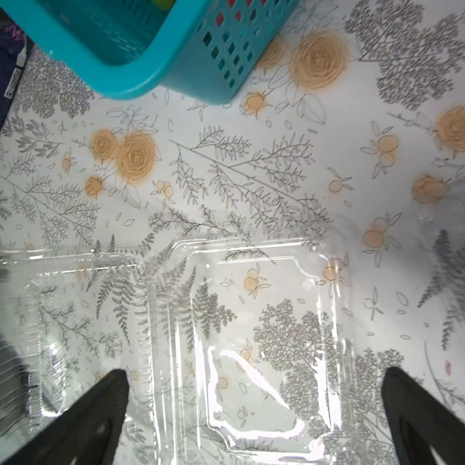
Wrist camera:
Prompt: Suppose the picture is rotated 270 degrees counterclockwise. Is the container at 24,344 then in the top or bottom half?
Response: top

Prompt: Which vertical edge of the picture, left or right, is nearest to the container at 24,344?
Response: left

